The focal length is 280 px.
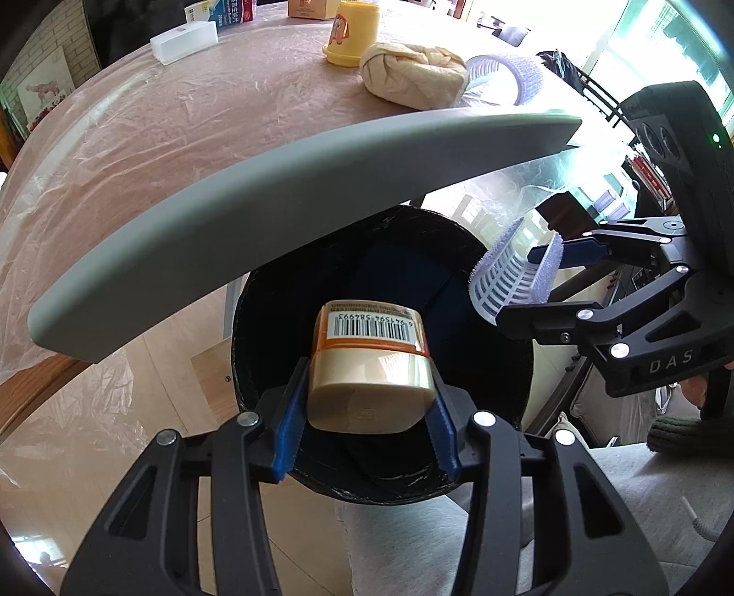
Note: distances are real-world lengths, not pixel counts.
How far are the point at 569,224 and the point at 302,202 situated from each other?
71.0cm

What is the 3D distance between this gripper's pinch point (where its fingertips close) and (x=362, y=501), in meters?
0.09

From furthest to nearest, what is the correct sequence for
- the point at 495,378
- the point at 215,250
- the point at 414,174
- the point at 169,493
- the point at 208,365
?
the point at 208,365 → the point at 495,378 → the point at 414,174 → the point at 215,250 → the point at 169,493

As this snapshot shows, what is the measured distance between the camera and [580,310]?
93 millimetres

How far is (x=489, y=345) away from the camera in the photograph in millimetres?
241

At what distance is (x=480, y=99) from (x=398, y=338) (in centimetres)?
14.7

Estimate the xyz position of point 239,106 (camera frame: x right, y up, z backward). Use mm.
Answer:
(-57, 89, -98)

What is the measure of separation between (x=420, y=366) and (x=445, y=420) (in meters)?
0.02

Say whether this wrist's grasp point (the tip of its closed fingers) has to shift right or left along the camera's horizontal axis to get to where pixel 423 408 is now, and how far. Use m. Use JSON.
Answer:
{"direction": "right", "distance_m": 0.020}

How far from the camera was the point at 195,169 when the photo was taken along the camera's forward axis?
0.267 feet

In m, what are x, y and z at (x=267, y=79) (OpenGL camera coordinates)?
(-0.052, 0.118, -0.110)

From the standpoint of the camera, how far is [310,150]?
0.212 feet

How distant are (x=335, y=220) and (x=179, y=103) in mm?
120

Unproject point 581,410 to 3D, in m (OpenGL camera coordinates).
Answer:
(0.641, -0.325, -0.606)

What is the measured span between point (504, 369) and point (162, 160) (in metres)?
0.27

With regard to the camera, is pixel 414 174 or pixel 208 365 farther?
pixel 208 365

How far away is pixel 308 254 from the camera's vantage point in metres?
0.23

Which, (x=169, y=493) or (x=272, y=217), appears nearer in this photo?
(x=169, y=493)

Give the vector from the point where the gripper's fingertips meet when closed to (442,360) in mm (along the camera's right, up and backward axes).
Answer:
(83, -28, -156)

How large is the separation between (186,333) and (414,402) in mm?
922

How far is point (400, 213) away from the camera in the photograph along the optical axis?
0.23m

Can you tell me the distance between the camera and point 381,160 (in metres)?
0.08

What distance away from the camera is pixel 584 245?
135mm

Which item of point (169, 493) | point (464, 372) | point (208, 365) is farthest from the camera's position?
point (208, 365)

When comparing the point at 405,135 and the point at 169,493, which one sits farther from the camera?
the point at 405,135

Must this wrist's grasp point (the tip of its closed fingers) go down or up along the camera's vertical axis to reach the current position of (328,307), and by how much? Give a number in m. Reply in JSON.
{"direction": "up", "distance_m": 0.032}

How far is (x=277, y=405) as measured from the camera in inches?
3.24
